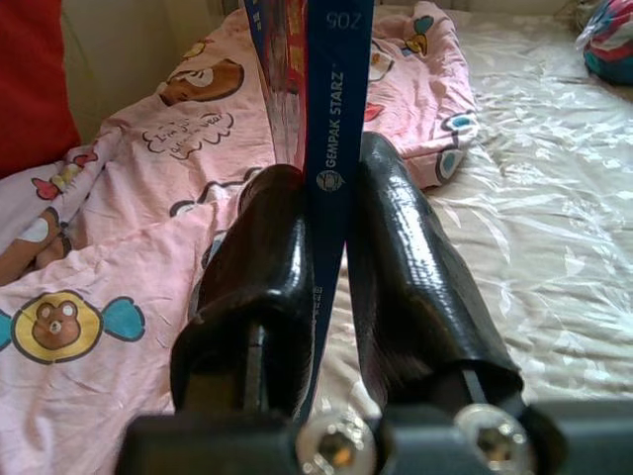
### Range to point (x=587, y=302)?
Its depth is about 47.4 centimetres.

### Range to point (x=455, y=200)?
Its depth is about 60.3 centimetres.

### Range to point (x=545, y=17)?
Its depth is about 113.4 centimetres.

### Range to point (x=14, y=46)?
Its depth is about 50.2 centimetres.

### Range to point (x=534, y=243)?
Its depth is about 54.3 centimetres.

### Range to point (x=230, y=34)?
Its depth is about 101.4 centimetres.

